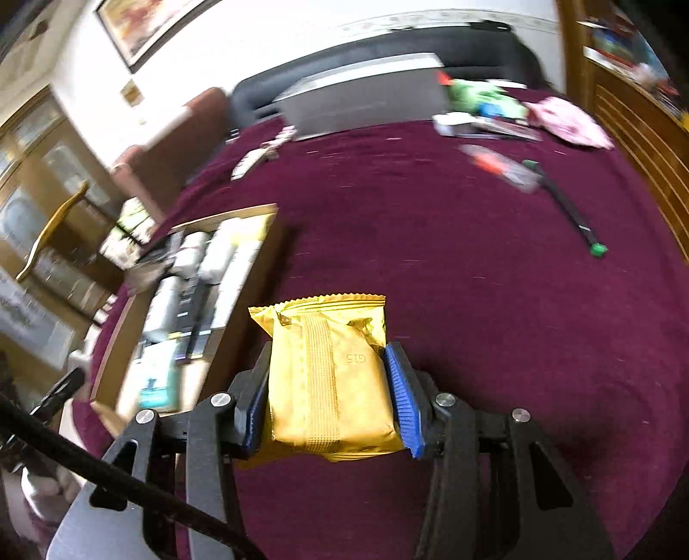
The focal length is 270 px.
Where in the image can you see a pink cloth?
[564, 123]

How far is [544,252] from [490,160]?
0.13 m

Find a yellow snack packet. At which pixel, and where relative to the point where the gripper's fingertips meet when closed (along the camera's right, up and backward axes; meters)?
[330,371], offset (-0.002, 0.005, 0.036)

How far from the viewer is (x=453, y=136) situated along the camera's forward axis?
31.4cm

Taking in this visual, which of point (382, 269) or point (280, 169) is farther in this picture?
point (280, 169)

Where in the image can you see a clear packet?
(502,168)

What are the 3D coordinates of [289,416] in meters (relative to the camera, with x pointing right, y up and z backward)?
(-0.014, -0.044, -0.079)

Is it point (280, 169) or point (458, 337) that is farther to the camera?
point (280, 169)

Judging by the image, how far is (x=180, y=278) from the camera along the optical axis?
0.30m

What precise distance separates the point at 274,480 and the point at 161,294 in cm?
23.8

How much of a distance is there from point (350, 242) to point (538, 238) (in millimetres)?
189

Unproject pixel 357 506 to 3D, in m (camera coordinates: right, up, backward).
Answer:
(0.017, -0.148, -0.129)

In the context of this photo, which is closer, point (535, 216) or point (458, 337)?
point (458, 337)

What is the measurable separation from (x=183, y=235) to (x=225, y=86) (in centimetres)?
179.0

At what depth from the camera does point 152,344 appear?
255mm

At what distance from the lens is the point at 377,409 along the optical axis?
0.08 meters

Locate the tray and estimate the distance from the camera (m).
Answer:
[254, 213], 0.290 m

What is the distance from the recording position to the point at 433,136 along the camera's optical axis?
1.076 ft

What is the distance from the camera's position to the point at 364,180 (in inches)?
12.37

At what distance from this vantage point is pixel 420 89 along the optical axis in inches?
12.21

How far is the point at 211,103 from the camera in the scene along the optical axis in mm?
1315
